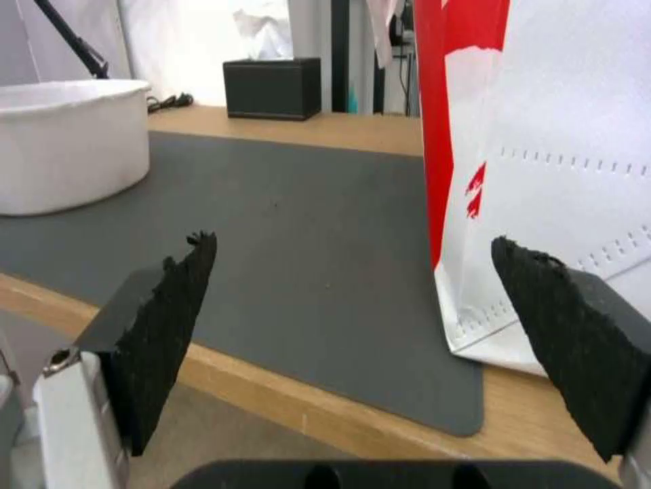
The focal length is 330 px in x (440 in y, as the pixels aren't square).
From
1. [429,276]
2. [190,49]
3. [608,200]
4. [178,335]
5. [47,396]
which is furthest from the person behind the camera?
[190,49]

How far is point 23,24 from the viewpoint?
1077 millimetres

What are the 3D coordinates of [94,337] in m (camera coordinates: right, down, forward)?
(-0.053, 0.016, 0.076)

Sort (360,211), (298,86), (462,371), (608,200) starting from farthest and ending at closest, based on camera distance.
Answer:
1. (298,86)
2. (360,211)
3. (462,371)
4. (608,200)

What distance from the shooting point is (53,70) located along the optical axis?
1.10 meters

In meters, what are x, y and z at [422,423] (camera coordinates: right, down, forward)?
(0.054, 0.076, 0.187)

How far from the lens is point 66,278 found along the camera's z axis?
318 mm

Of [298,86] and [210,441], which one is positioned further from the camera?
[210,441]

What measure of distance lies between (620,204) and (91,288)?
39.3 cm

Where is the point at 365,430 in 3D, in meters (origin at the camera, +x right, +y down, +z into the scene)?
(0.023, 0.080, 0.191)

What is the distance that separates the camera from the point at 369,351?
0.23 m

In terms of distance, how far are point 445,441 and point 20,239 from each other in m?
0.47

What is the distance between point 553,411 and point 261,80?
722 mm

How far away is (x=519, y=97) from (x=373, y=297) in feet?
0.49

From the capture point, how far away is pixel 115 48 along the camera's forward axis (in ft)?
3.22

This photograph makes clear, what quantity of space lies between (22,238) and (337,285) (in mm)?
369

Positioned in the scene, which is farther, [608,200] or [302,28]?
[302,28]

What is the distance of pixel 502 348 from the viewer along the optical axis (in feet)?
0.67

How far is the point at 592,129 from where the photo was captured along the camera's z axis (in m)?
0.16

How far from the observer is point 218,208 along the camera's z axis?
1.369 feet

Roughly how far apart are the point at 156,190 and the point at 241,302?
0.906ft

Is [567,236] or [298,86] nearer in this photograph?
[567,236]

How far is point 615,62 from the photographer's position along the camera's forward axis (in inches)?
5.93
